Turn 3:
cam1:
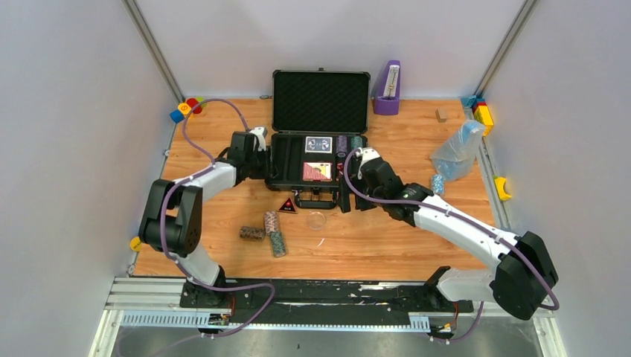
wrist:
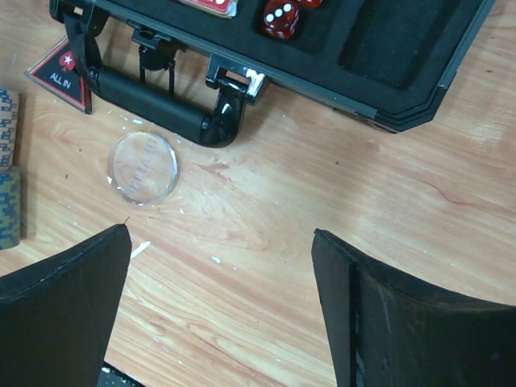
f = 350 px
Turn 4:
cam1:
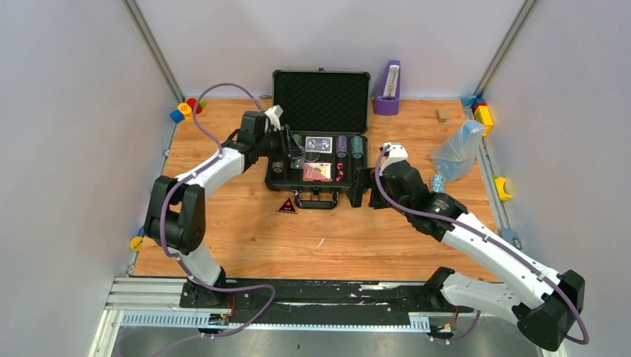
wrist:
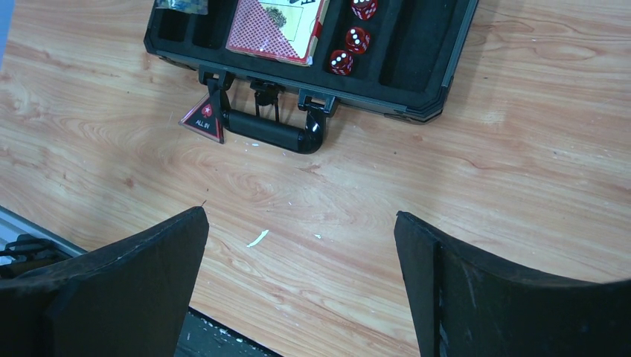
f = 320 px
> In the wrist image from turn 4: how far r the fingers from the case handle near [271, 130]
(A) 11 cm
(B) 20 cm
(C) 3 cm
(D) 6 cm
(B)
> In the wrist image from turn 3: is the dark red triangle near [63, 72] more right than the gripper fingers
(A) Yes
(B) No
(B)
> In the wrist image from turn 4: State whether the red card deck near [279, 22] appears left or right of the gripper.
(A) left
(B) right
(A)
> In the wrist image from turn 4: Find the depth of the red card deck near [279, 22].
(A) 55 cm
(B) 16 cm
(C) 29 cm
(C)
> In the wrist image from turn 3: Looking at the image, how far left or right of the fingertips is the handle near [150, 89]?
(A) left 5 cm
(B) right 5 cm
(A)
